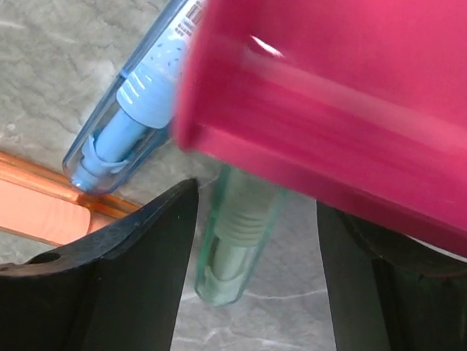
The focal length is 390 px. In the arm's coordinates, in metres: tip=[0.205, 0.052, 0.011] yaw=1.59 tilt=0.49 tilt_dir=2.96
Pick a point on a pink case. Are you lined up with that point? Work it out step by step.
Pink case: at (381, 66)
Going straight down, the gripper lands at: (254, 188)
Gap right in the image ≈ 0.042 m
Gap up in the image ≈ 0.047 m
Image right, in the arm's axes = (cos(yaw), sin(yaw)) = (cos(1.59), sin(1.59)) = (-0.019, 1.000)
Image up, in the arm's axes = (-sin(yaw), cos(yaw)) = (-1.000, -0.019)
Move = gap right × image right + gap up × image up = 0.042 × (-0.019, 1.000) + 0.047 × (-1.000, -0.019) = (-0.048, 0.041) m
Goal = tip + move = (0.205, 0.052) + (-0.048, 0.041) = (0.157, 0.093) m
Length of the move = √((-0.048)² + 0.041²) = 0.063 m
Lined up (within 0.02 m)? 0.063 ≥ 0.02, so no
